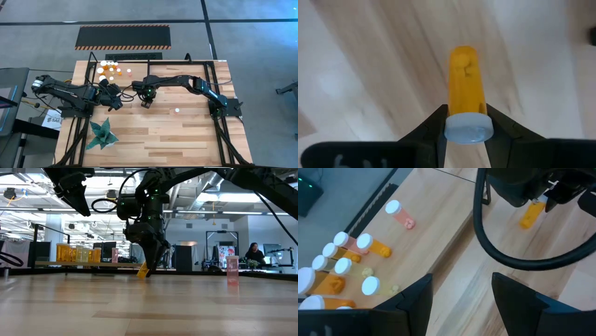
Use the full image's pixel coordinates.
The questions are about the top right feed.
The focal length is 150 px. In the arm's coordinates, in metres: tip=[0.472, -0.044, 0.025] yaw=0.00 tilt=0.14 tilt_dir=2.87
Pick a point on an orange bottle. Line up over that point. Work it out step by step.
Orange bottle: at (466, 80)
Spot straight below the gripper: (462, 110)
Offset right in the picture: about 0.002 m
Offset up in the picture: about 0.025 m
Picture right, in the arm's axes = (cos(yaw), sin(yaw)) = (cos(0.00), sin(0.00)) = (1.000, 0.000)
Picture up, in the arm's axes = (-sin(yaw), cos(yaw)) = (0.000, 1.000)
Move = offset right * picture right + offset up * picture up = 0.002 * (1.000, 0.000) + 0.025 * (0.000, 1.000) = (0.002, 0.025) m
Goal = tip + move = (0.472, -0.044) + (0.002, 0.025) = (0.474, -0.019) m
Length of the move = sqrt(0.002^2 + 0.025^2) = 0.025 m
Lined up already (within 0.02 m)? 0.025 >= 0.02, so no
